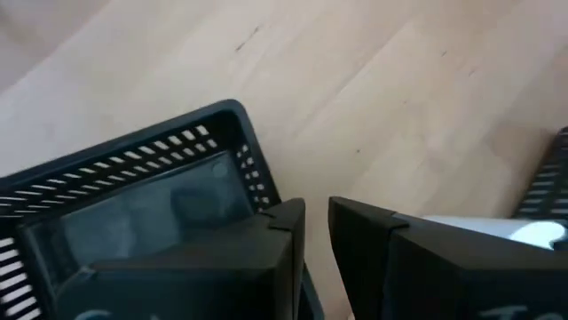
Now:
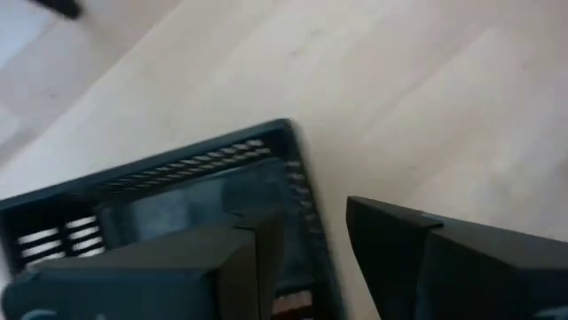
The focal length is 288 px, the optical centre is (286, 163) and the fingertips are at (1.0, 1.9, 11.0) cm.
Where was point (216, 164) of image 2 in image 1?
[161, 161]
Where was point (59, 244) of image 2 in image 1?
out of view
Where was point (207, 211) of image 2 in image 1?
[153, 218]
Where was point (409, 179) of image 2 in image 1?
[353, 167]
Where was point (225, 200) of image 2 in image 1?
[174, 204]
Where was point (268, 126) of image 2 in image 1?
[219, 107]
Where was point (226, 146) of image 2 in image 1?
[175, 132]
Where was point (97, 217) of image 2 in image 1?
[15, 238]
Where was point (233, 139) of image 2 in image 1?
[183, 122]
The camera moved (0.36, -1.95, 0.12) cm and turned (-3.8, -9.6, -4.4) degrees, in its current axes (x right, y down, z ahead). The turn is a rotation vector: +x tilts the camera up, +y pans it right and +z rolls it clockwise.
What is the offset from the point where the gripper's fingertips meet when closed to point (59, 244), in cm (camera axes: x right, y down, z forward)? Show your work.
In image 1: out of view, so can't triangulate
Depth ~ 16.8 cm
Right of the camera ~ -13.4 cm
Down from the camera ~ 4.8 cm
Offset = (right, down, depth) - fingertips = (-13.4, 4.8, 16.8) - (1.0, 1.9, 11.0) = (-14.4, 2.9, 5.8) cm
Between the fingers? no
